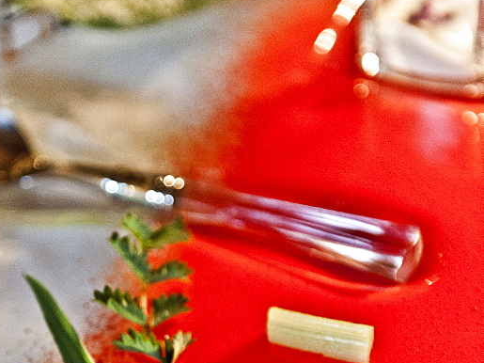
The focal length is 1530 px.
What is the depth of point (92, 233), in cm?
35.4
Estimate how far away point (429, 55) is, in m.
0.380
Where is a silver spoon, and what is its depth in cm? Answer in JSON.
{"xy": [11, 158], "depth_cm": 37.3}
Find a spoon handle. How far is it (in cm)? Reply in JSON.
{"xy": [274, 222], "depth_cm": 34.7}
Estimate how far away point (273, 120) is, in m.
0.378
